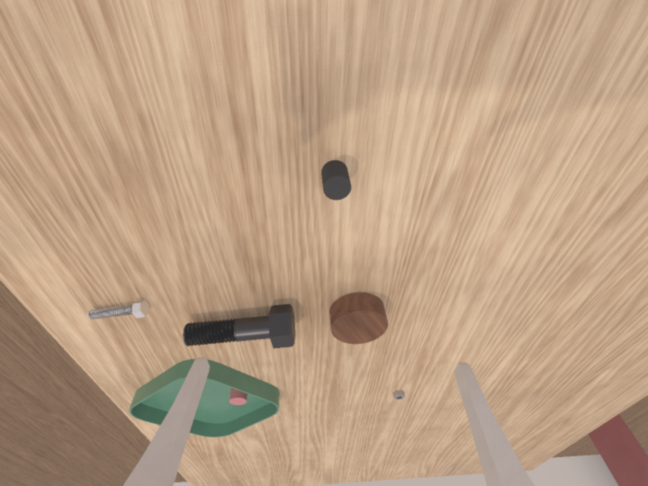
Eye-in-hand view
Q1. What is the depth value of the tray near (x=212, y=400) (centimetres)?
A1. Approx. 40.2 centimetres

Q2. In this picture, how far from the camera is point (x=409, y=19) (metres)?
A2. Approx. 0.156 metres

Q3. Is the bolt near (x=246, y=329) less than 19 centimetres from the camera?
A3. No

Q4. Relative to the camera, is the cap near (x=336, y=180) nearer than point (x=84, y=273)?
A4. Yes

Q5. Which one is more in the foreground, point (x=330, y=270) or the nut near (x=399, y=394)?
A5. Point (x=330, y=270)

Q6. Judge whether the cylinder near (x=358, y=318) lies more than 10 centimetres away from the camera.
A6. Yes

